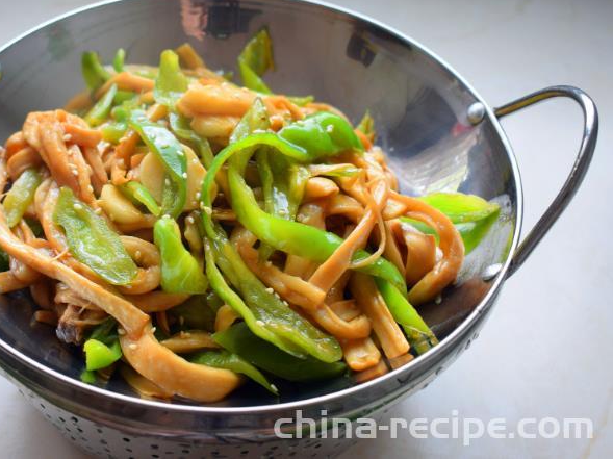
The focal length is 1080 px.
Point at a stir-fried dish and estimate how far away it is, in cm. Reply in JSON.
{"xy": [218, 230], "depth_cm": 37.8}
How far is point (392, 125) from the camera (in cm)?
46.4
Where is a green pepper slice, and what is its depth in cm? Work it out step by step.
Position in the image: (275, 356)
Opposite edges: (213, 334), (341, 374)
Span in the image = √((341 − 213)² + (374 − 334)²) = 134 px
Real span ≈ 4.5 cm
Depth = focal length × real span / span in the image = 1080 × 4.5 / 134 = 36.3 cm
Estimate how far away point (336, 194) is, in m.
0.39
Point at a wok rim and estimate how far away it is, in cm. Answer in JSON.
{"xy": [196, 407], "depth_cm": 32.2}
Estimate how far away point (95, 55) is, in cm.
46.4
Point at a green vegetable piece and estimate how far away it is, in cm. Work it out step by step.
Position in the image: (279, 226)
Opposite edges: (214, 159), (404, 290)
Span in the image = √((404 − 214)² + (290 − 159)²) = 231 px
Real span ≈ 7.8 cm
Depth = focal length × real span / span in the image = 1080 × 7.8 / 231 = 36.5 cm
